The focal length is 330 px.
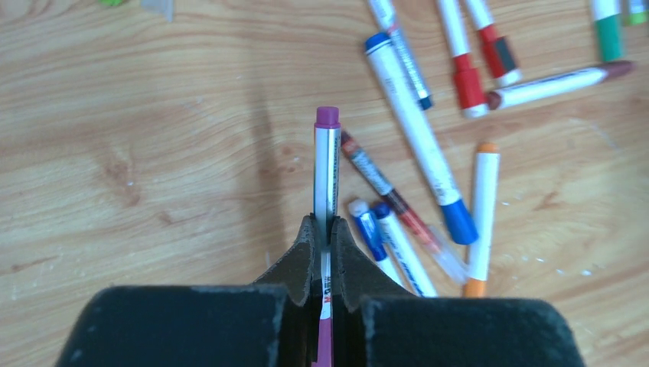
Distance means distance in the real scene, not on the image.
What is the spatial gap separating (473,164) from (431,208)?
0.043 meters

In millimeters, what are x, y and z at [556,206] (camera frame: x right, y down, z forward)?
(169, 15, 245)

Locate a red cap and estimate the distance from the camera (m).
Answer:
[465, 86], 0.210 m

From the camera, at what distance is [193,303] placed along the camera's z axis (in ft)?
0.110

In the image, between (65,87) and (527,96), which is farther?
(527,96)

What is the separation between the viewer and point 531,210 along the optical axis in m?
0.240

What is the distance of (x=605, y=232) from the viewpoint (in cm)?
25.8

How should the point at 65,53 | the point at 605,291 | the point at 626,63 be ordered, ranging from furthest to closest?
1. the point at 605,291
2. the point at 626,63
3. the point at 65,53

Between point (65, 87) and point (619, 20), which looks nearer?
point (65, 87)

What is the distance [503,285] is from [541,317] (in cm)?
24.0

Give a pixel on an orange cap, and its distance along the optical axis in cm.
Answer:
(474, 287), 22.5 cm

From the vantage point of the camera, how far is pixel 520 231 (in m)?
0.240

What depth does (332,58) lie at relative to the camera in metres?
0.199

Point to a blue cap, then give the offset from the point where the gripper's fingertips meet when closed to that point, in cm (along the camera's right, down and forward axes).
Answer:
[459,222], offset (8.4, 0.6, 6.3)

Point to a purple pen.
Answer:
(327,164)

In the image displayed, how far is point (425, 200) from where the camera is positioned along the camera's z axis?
22.0 cm

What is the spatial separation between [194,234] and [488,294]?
20.5 centimetres

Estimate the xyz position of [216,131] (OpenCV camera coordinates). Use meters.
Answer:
(-0.065, -0.031, 0.188)

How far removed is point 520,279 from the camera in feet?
0.797

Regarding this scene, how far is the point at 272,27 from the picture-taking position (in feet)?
0.622

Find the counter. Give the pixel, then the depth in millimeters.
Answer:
(153, 153), 181 millimeters

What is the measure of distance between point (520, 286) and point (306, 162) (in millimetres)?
185
